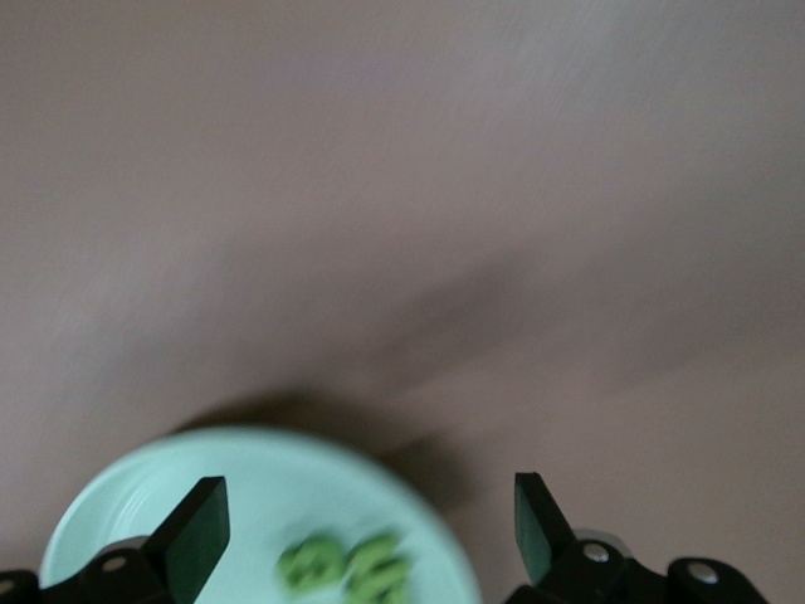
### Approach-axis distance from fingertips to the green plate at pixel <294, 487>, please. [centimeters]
approx. 5.8 cm

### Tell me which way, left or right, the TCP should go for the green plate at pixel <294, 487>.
left

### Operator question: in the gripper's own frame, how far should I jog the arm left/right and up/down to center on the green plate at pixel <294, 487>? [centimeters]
left: 4.0 cm / down: 3.2 cm

